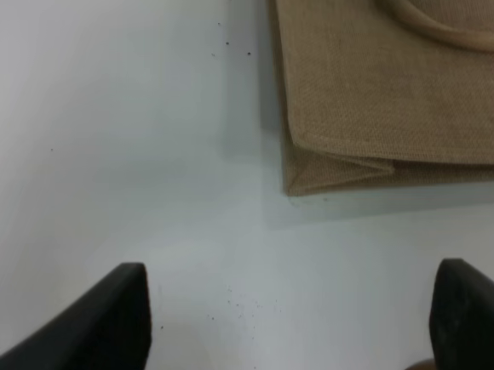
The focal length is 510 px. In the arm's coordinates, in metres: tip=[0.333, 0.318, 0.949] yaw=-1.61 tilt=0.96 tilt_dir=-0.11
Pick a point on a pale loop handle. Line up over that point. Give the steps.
Pale loop handle: at (405, 12)
Going straight down, the gripper lands: below the image
Error right in the image ~ 0.125 m
Error up in the image ~ 0.303 m
Image right, in the arm's axes = (cos(yaw), sin(yaw)) = (cos(-1.61), sin(-1.61)) = (-0.039, -0.999)
Image up, in the arm's axes = (-sin(yaw), cos(yaw)) = (0.999, -0.039)
Move = error right * image right + error up * image up = 0.125 * (-0.039, -0.999) + 0.303 * (0.999, -0.039) = (0.298, -0.137) m
Goal = tip + move = (0.333, 0.318) + (0.298, -0.137) = (0.631, 0.181) m
Length of the move = sqrt(0.298**2 + (-0.137)**2) = 0.328 m
Lined up before moving (within 0.02 m)? 0.328 >= 0.02, so no
